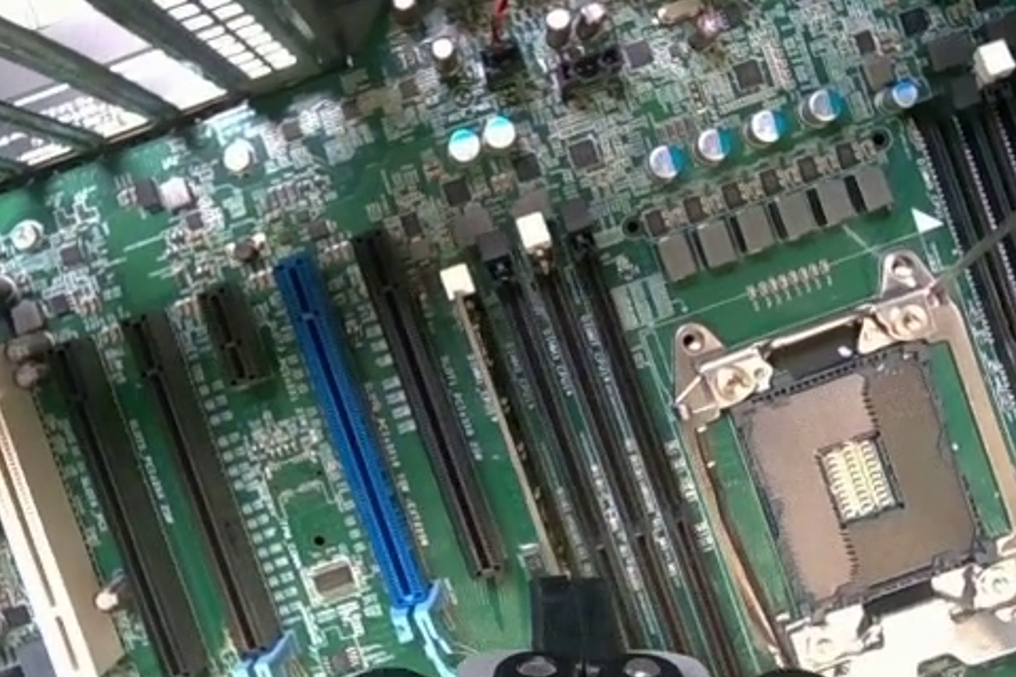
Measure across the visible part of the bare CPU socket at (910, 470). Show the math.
Real size ≈ 7.1 cm
Edge pixels: (739, 528), (1003, 439)
Apparent size = √((1003 − 739)² + (528 − 439)²) = 279 px
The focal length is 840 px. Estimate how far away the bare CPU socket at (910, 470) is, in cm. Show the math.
Depth = focal length × real size / apparent size = 840 × 7.1 / 279 = 21.4 cm
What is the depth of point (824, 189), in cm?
20.5
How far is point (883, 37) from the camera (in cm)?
21.0
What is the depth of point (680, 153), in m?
0.21
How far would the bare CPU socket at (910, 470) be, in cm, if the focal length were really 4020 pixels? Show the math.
Depth = focal length × real size / apparent size = 4020 × 7.1 / 279 = 102.3 cm
